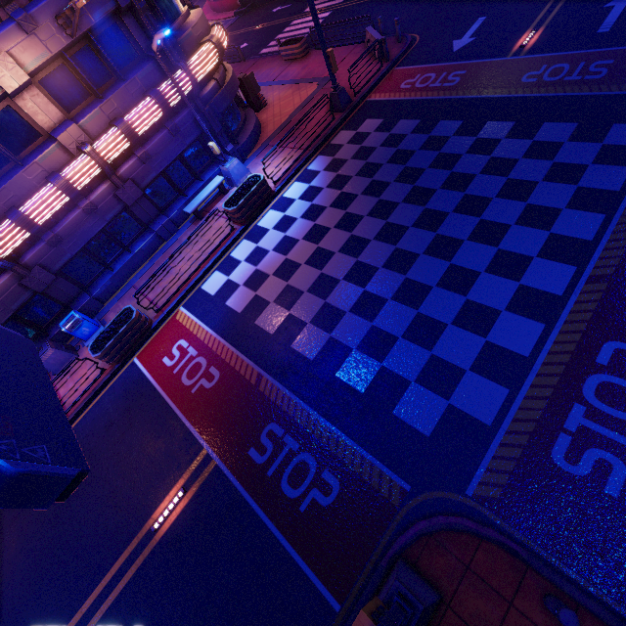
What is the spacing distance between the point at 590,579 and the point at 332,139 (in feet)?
54.2

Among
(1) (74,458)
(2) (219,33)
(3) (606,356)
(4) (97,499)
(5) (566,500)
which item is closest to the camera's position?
(1) (74,458)

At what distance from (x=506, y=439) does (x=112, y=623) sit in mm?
10020

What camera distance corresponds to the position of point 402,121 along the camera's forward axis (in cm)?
1361

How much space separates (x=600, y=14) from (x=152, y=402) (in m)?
22.5

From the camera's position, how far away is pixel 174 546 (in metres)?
7.85

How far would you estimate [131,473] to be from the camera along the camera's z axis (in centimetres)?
945

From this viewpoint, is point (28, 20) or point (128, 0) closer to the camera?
point (28, 20)

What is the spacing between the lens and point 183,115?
14.0 meters

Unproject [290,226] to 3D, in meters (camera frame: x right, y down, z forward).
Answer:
(-0.90, -3.53, 12.75)

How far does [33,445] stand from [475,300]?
28.7ft

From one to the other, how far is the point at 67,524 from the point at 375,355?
10438mm

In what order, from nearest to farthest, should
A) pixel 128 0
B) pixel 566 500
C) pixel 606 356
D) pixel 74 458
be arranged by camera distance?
pixel 74 458
pixel 566 500
pixel 606 356
pixel 128 0

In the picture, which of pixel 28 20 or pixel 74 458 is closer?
pixel 74 458

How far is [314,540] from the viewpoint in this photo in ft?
22.3

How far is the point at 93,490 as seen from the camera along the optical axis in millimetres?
9664

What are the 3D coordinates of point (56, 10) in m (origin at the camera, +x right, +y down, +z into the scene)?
(-8.39, -9.89, 10.23)

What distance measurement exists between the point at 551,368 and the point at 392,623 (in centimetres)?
571

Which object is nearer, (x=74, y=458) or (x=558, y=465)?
(x=74, y=458)

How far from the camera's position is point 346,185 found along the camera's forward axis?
503 inches

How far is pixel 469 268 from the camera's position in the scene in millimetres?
8766

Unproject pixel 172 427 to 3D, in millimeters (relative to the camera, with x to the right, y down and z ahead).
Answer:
(-4376, 3583, 9758)

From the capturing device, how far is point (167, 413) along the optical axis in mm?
10133
